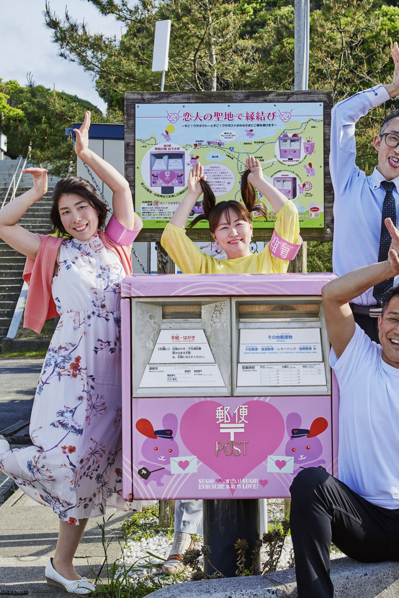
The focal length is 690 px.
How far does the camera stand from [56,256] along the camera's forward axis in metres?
2.89

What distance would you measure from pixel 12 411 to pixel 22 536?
12.1ft

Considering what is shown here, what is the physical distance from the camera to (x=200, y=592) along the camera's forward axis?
94.6 inches

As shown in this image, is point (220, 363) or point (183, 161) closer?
point (220, 363)

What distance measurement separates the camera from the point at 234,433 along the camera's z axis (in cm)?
252

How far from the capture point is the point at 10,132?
1392 centimetres

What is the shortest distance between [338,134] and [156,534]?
2.34 meters

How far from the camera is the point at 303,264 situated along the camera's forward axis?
12.9ft

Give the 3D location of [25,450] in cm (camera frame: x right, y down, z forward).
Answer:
(-70, 61, 286)

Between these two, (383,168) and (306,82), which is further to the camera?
(306,82)

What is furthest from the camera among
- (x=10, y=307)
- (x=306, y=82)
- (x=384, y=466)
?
(x=10, y=307)

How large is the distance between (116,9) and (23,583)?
1100 cm

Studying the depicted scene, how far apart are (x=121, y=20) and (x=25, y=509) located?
10.1 meters

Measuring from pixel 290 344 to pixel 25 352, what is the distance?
1074cm

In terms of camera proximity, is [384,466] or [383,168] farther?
[383,168]

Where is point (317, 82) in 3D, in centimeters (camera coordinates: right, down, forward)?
(205, -378, 1170)

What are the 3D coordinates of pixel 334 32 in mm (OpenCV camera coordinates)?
(2254, -4470, 11184)

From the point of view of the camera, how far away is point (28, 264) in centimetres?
295

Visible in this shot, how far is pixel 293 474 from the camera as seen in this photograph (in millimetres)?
2534

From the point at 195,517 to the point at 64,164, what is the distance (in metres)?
10.2

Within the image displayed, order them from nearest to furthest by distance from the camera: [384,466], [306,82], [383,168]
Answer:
1. [384,466]
2. [383,168]
3. [306,82]

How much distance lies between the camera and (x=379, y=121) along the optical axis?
10.9 m

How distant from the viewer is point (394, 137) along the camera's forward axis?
9.44 feet
